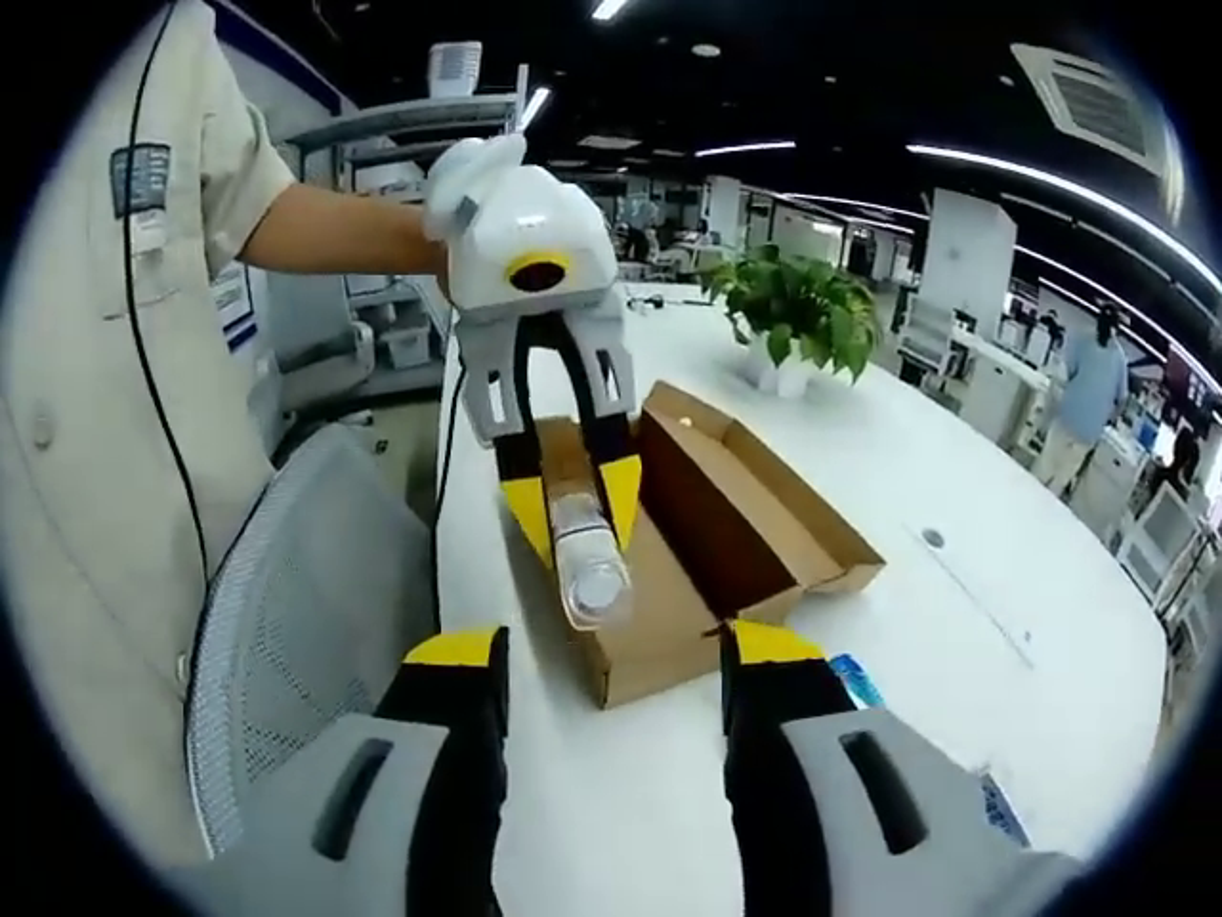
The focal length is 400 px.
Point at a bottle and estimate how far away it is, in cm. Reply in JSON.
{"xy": [592, 572], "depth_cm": 15.1}
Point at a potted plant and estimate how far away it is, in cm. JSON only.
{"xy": [795, 310], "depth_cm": 63.5}
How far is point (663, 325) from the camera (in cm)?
113.7
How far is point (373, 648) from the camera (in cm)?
26.1
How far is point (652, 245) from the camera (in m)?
5.375
